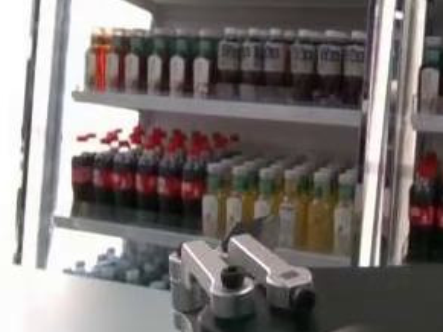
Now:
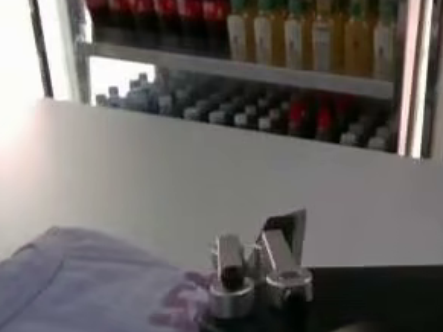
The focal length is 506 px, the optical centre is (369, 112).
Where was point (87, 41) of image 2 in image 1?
[65, 216]
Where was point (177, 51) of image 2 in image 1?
[151, 226]
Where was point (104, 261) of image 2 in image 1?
out of view
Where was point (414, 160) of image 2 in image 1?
hidden
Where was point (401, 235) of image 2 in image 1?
out of view
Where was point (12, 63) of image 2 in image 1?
out of view
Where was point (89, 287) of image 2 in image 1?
out of view
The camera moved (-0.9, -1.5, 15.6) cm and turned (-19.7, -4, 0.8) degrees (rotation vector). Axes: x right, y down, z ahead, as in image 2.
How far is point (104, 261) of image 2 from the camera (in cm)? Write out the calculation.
Same point in image 1: out of view, so can't triangulate
Depth ≈ 39.7 cm
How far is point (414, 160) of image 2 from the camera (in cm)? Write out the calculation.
Same point in image 1: hidden, so can't triangulate
Depth ≈ 59.6 cm
